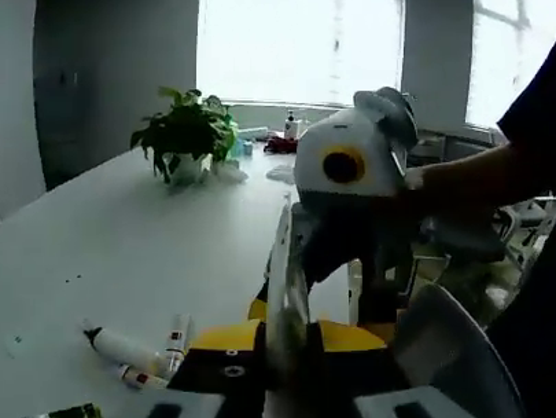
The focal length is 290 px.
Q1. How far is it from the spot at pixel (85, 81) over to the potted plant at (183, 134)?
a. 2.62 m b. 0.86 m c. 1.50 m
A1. a. 2.62 m

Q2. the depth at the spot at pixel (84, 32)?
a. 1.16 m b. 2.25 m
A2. b. 2.25 m

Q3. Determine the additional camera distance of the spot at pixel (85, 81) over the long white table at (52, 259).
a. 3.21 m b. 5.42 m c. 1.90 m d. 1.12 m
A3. c. 1.90 m

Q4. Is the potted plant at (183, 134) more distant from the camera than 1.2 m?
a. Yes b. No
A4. b. No

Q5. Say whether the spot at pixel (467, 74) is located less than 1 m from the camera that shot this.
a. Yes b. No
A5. b. No

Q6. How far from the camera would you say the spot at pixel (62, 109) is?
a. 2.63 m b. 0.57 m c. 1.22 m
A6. a. 2.63 m

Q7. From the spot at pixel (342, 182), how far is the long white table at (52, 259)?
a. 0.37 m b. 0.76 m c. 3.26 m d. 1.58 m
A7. b. 0.76 m

